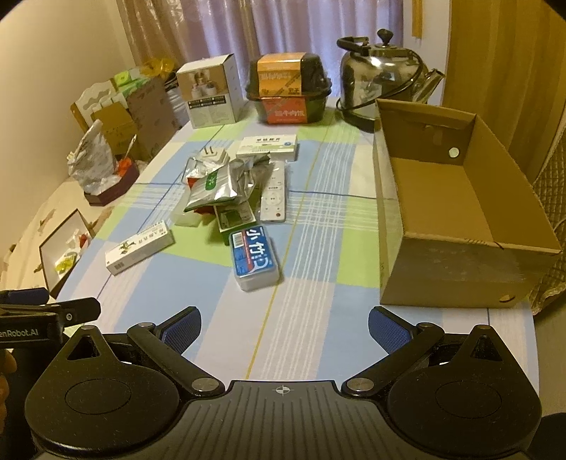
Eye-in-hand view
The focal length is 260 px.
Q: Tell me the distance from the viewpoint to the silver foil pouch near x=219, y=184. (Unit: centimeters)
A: Looks like 35.7 cm.
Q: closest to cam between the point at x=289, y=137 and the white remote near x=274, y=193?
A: The white remote near x=274, y=193 is nearer.
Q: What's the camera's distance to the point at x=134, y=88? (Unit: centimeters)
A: Somewhere near 100.6 cm.
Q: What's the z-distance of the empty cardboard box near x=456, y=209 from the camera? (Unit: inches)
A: Around 15.4 in.
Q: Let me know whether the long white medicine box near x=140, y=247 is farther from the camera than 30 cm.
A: Yep.
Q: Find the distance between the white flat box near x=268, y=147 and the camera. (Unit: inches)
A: Estimated at 20.5 in.
